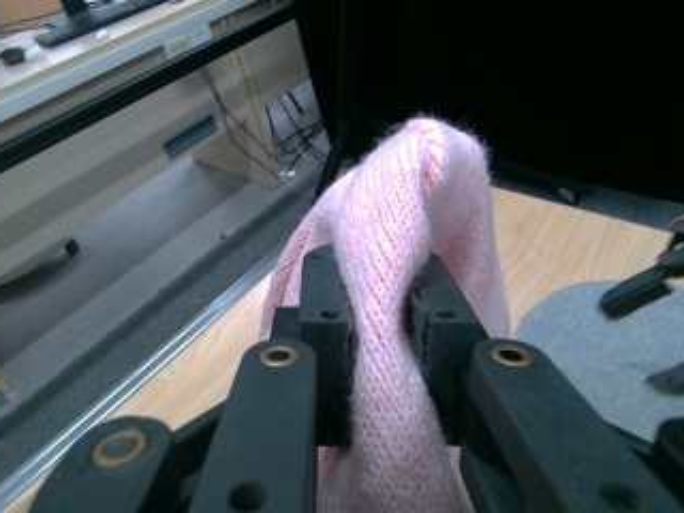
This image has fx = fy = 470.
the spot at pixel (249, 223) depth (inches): 68.4
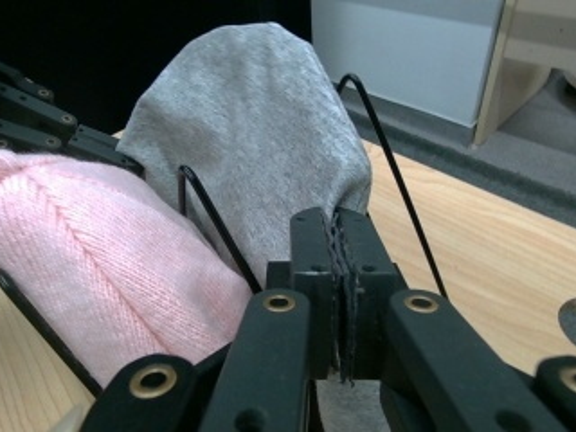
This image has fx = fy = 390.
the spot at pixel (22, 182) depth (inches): 4.3
